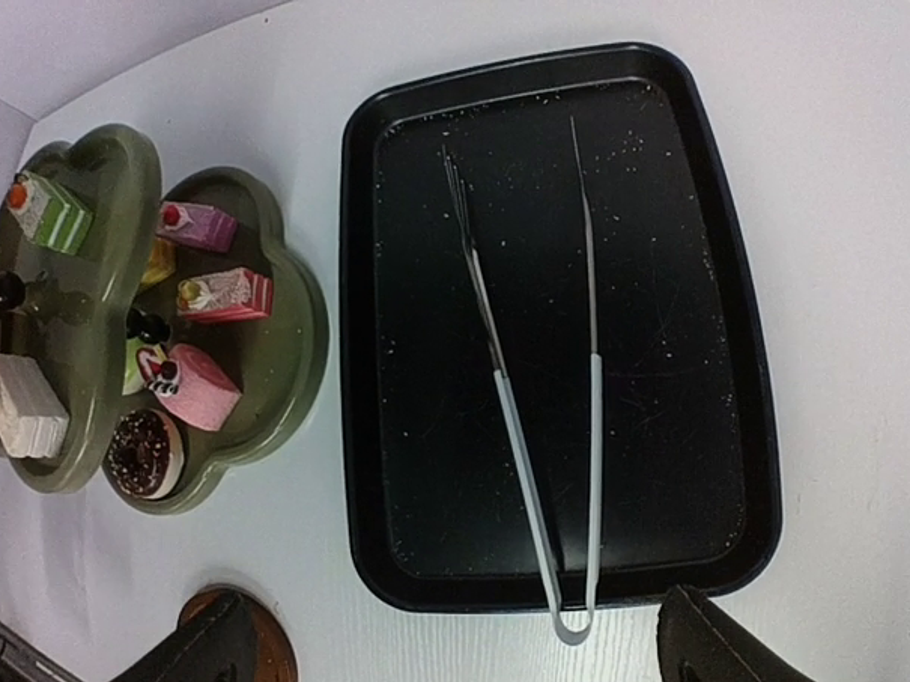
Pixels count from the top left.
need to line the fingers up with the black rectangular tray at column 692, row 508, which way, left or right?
Right

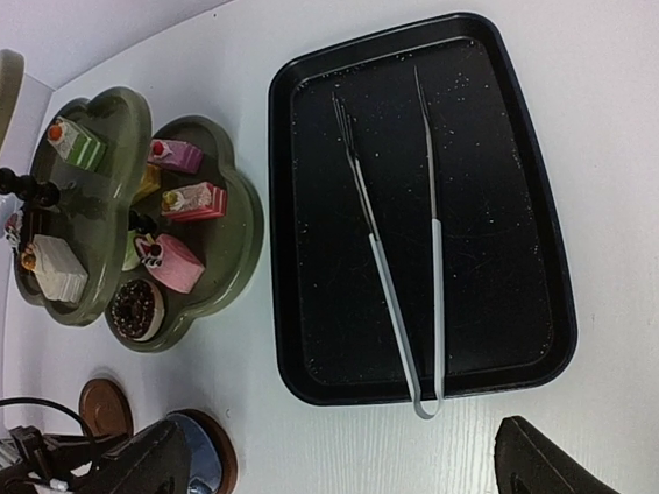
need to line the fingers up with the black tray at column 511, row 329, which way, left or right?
Right

